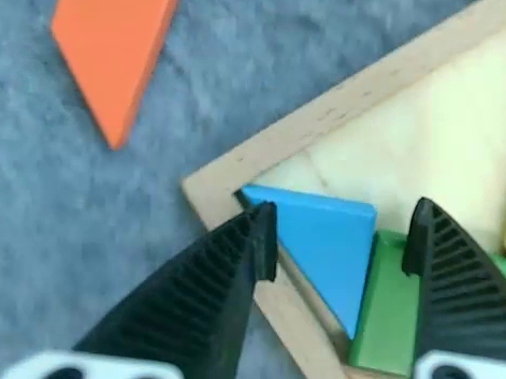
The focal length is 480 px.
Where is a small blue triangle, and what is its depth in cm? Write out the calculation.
Pixel: (323, 232)
Endpoints: (296, 263), (372, 207)
Size in the image = √((372 − 296)² + (263 − 207)²) = 94 px
Real size ≈ 2.4 cm
Depth = focal length × real size / size in the image = 480 × 2.4 / 94 = 12.3 cm
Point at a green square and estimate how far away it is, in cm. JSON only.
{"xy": [386, 332], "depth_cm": 12.2}
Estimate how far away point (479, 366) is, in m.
0.074
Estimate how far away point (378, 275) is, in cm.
12.1
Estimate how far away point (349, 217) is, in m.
0.121
